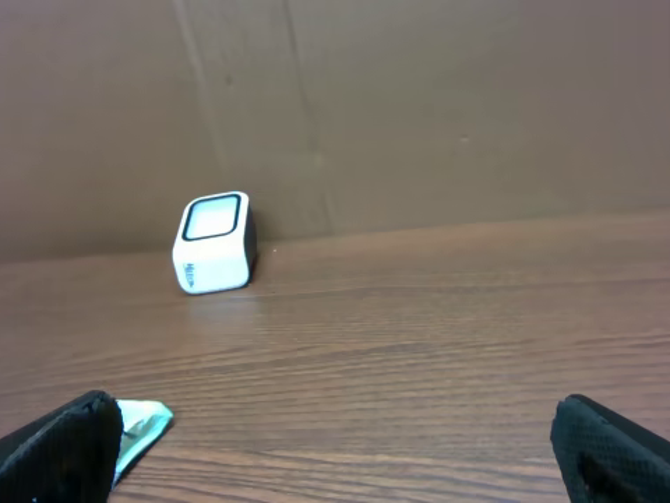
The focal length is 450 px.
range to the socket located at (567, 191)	no socket in view
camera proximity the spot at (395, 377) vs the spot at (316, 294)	the spot at (395, 377)
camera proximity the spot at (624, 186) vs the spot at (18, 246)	the spot at (624, 186)
